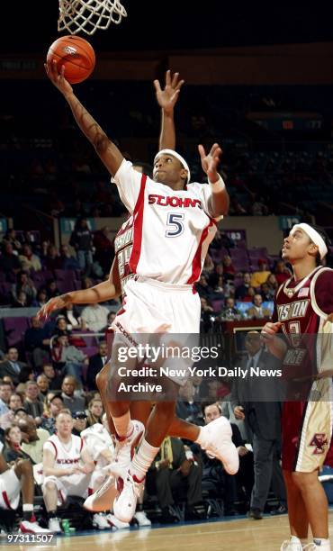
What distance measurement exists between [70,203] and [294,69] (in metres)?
9.86

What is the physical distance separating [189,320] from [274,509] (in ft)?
21.1

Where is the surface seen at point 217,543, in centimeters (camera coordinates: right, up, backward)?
(48, -252, -898)

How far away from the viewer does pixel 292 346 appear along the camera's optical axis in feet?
23.0

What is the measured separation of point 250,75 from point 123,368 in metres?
22.2

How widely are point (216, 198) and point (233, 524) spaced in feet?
18.3

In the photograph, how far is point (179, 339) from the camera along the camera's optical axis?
6137 millimetres

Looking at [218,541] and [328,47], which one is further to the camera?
[328,47]

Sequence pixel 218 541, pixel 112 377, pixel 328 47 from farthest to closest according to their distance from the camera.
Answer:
pixel 328 47 → pixel 218 541 → pixel 112 377

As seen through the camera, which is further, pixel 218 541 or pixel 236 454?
pixel 218 541

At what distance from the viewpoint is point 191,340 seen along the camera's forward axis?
6.18 m

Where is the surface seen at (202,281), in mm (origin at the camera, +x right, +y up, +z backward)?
(666, -107, -17422)

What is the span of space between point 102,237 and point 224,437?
11.8 metres

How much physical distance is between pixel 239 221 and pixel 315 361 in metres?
15.0

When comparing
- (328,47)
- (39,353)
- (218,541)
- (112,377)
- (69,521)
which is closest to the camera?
(112,377)

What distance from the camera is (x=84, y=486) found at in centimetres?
1103

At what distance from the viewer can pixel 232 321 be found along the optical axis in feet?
46.8

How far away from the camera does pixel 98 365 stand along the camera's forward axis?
13812 millimetres

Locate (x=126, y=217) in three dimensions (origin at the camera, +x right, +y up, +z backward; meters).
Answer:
(-0.84, 1.22, -20.00)

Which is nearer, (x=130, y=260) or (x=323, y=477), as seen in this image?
(x=130, y=260)

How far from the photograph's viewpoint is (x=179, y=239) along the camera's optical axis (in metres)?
6.18

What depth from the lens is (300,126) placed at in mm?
28406

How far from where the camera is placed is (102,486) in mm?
6508
